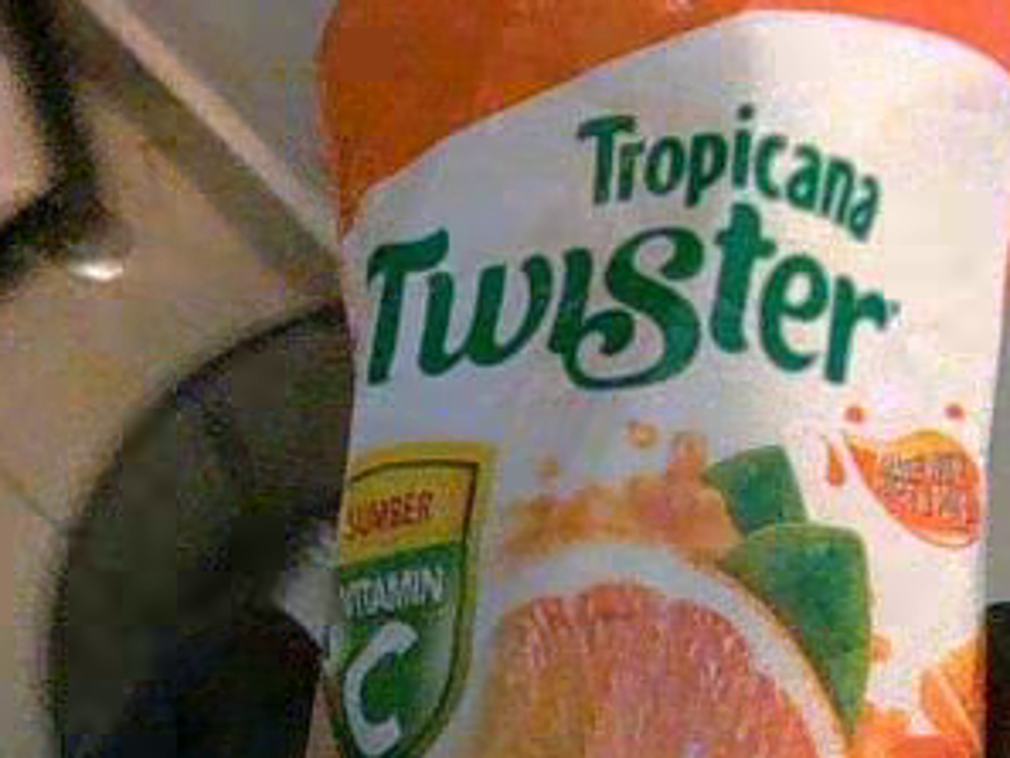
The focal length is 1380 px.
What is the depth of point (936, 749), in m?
0.078
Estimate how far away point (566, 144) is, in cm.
8.1
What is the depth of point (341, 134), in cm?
9.2
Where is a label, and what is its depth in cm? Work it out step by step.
Position in the image: (681, 130)
Opposite edges: (334, 625), (977, 625)
Size in the image = 977 - 334 = 643 px
Actual size ≈ 3.8 cm
Distance from the camera = focal length · actual size / size in the image = 1380 · 3.8 / 643 = 8.2 cm
